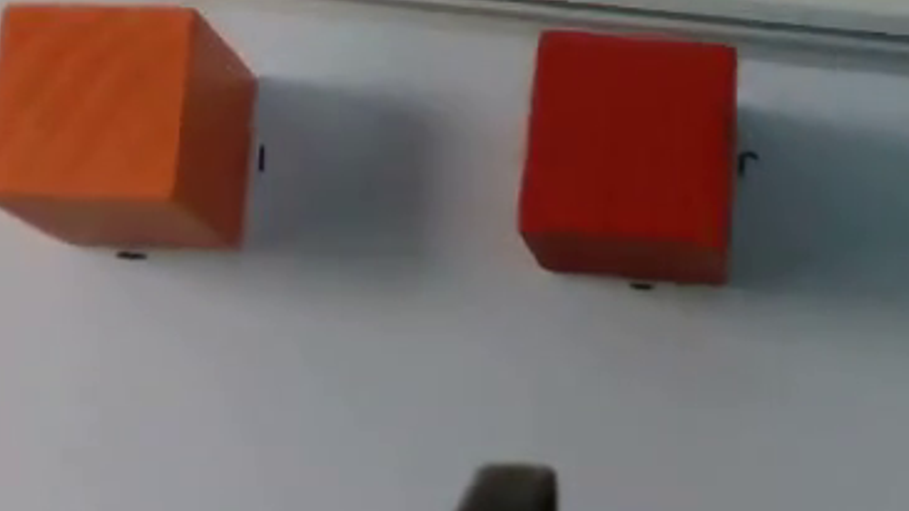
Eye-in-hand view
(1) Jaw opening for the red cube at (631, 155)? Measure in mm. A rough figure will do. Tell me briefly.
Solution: Somewhere near 49mm.
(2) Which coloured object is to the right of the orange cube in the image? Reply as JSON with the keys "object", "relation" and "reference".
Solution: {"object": "red cube", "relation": "right of", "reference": "orange cube"}
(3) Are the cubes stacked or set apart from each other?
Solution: The cubes are set apart from each other, with a clear gap between them.
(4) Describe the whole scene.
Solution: An orange cube and a red cube rest on a plain, pale surface, with soft shadows falling to their right. Small black marks are drawn on the surface beside each cube. A blurry dark object pokes in at the bottom edge of the view.
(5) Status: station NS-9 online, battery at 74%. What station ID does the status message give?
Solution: The status message gives the station ID as NS-9.
